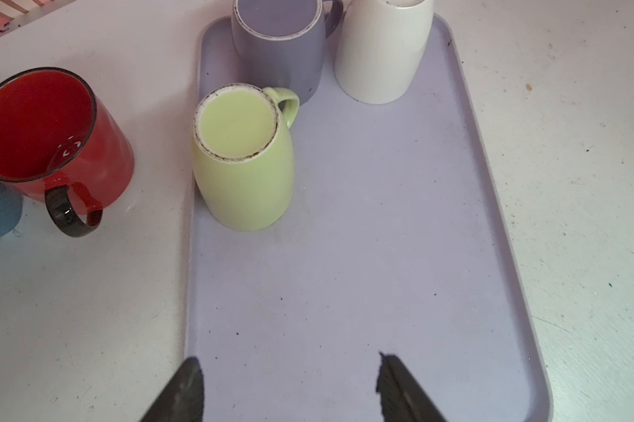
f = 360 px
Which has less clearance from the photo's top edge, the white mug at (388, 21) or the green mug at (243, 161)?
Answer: The white mug
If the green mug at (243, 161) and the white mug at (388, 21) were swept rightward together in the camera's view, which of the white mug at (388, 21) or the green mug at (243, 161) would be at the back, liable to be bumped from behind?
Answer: The green mug
